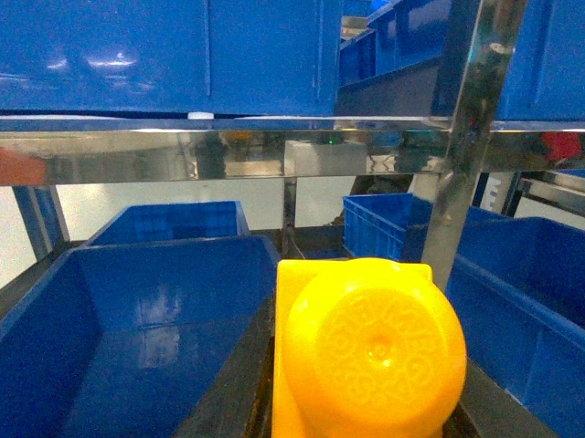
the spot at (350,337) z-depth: 2.5 inches.
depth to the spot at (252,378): 2.6 inches.
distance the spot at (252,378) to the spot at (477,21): 11.7 inches.
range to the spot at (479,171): 12.7 inches.
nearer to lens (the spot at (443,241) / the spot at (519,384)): The spot at (443,241).
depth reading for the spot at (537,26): 13.5 inches.
